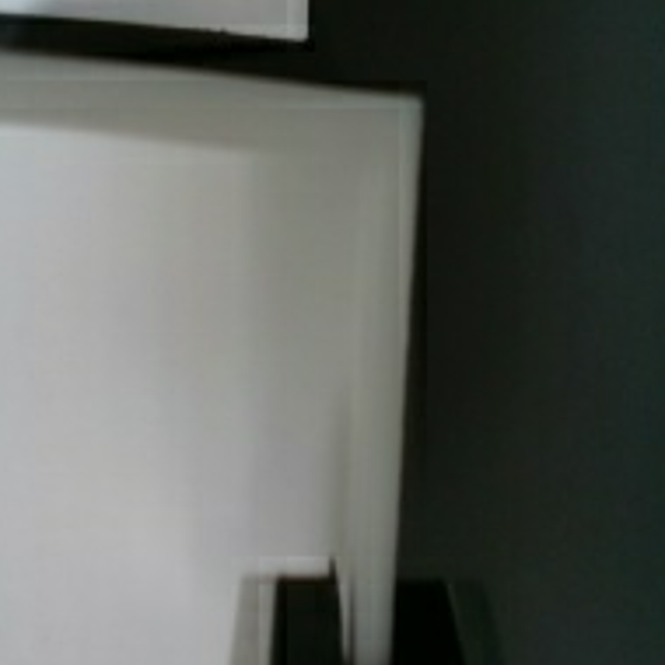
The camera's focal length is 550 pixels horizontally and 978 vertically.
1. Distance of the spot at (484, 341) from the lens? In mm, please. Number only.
189
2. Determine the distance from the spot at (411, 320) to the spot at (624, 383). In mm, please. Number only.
78
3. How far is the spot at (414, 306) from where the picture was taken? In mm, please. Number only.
176
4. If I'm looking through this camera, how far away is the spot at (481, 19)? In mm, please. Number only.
176
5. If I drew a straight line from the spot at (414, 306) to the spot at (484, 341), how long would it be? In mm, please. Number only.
29
